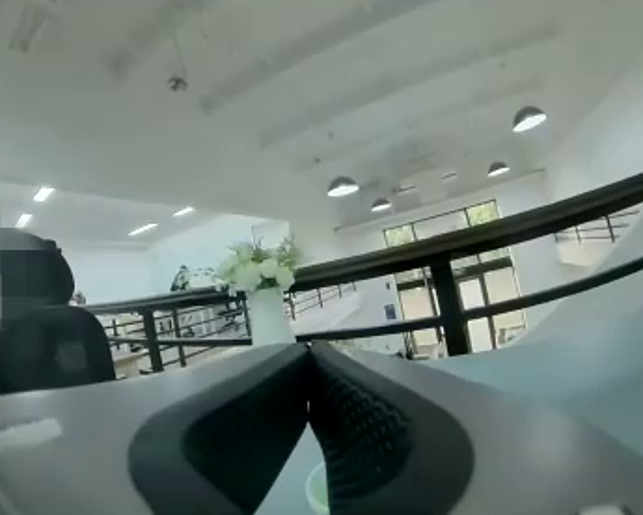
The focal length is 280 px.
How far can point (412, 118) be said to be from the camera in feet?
17.22

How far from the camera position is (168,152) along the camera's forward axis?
12.865 ft

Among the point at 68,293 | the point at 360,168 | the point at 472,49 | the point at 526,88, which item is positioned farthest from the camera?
the point at 360,168

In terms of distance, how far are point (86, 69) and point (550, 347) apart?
178.04 inches

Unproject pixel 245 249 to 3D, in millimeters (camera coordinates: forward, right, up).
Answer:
(527, -145, 14)

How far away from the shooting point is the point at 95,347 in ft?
1.45

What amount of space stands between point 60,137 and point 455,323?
432.8 centimetres

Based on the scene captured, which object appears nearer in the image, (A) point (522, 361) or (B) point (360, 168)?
(A) point (522, 361)

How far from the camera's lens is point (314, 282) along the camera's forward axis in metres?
0.96

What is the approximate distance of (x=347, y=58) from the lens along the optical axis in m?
3.55

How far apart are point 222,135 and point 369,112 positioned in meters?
2.83

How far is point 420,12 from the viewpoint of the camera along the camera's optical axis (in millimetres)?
2784

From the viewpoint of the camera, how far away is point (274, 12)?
2.48 meters

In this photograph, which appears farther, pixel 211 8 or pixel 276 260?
pixel 211 8

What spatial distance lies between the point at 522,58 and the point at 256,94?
4.77 metres

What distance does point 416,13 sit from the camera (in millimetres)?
2816

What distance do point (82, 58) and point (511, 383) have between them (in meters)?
4.36

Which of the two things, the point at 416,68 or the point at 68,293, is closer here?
the point at 68,293

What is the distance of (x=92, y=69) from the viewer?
238.0 centimetres

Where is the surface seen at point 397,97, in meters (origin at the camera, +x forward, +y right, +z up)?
(4.555, 1.438, 2.874)

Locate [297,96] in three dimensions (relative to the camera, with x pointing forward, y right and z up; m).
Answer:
(4.224, -0.398, 2.692)

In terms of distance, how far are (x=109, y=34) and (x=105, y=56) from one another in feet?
1.23

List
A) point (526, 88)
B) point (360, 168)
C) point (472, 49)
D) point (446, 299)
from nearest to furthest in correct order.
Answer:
1. point (446, 299)
2. point (472, 49)
3. point (526, 88)
4. point (360, 168)
